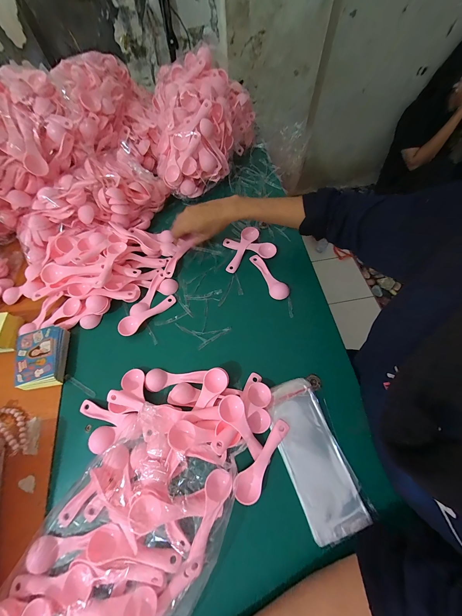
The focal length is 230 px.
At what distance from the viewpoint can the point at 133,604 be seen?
0.26m

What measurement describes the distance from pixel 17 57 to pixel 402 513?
66.81 inches

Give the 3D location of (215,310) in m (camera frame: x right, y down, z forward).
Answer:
(-0.029, 0.005, 0.423)

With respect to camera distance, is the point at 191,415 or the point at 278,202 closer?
the point at 191,415

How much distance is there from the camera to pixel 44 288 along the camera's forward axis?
0.42 metres

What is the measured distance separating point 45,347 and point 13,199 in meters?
0.29

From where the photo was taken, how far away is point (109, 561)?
0.27 meters

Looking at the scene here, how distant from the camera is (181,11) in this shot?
840 mm

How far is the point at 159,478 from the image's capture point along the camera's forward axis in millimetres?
297

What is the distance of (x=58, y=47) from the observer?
86.2 cm

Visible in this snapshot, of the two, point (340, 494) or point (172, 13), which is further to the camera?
point (172, 13)

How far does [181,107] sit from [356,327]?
1276 millimetres

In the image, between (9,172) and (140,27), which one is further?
(140,27)

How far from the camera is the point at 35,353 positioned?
1.246 feet

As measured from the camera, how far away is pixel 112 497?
0.29 metres

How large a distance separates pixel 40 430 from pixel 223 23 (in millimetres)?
1365

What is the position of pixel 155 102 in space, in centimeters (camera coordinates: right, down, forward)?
(-17.6, -48.1, 52.9)

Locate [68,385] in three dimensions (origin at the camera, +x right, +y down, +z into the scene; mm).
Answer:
(-274, 131, 382)

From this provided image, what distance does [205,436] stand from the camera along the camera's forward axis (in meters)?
0.32

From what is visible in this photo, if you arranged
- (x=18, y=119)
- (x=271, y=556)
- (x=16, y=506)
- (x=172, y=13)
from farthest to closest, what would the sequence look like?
(x=172, y=13)
(x=18, y=119)
(x=16, y=506)
(x=271, y=556)

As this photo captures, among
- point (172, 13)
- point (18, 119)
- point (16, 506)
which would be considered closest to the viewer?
point (16, 506)

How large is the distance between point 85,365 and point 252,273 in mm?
344

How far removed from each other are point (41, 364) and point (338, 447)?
47.7cm
